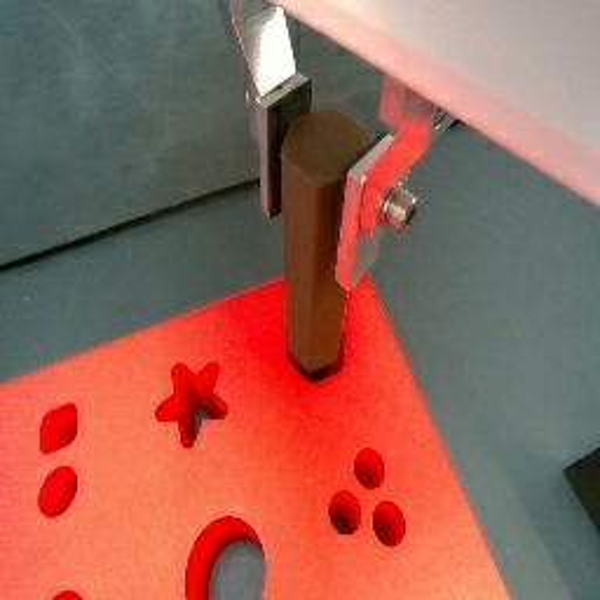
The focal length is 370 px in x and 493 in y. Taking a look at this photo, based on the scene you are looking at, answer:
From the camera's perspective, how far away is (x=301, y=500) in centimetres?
17.2

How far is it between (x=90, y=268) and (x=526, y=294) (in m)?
0.35

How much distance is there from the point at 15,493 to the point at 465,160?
15.23 inches

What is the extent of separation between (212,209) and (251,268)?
6.3 centimetres

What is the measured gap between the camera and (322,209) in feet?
0.42

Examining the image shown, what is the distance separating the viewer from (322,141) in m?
0.13

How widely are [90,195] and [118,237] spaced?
0.107 ft

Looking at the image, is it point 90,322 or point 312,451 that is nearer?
point 312,451

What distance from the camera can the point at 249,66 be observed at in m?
0.12

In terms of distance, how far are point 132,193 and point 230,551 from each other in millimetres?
224

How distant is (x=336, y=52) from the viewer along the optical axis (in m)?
0.32

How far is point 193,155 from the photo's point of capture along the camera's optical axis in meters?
0.31

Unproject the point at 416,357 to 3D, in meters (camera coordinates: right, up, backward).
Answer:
(0.087, -0.029, -0.259)

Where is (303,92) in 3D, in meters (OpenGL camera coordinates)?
(0.004, 0.058, -0.135)

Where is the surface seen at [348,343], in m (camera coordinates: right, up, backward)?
(0.031, -0.017, -0.208)

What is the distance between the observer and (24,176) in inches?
11.21

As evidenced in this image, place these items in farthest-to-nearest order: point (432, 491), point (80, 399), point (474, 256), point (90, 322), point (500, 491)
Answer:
point (474, 256), point (90, 322), point (500, 491), point (80, 399), point (432, 491)

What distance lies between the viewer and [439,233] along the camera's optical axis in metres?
0.31

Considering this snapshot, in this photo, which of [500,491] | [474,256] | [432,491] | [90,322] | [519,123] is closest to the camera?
[519,123]

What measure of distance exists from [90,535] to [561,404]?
28.5cm

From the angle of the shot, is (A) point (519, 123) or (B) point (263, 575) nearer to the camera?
(A) point (519, 123)

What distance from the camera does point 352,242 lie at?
0.405 ft

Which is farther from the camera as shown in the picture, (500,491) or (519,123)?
(500,491)
